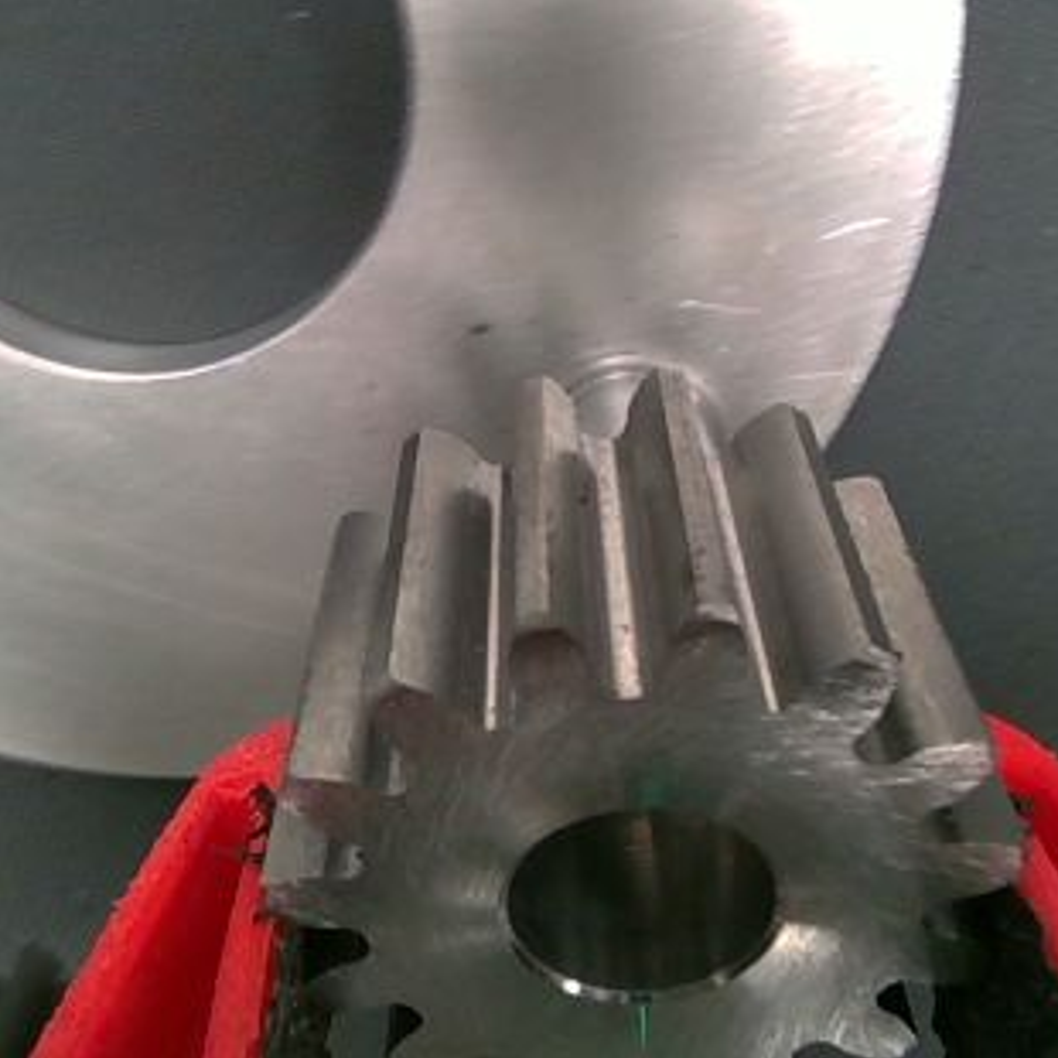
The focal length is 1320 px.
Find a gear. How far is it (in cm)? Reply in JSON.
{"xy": [643, 796], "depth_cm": 7.2}
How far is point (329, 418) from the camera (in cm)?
11.1
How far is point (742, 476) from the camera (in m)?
0.087
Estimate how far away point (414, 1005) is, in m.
0.081
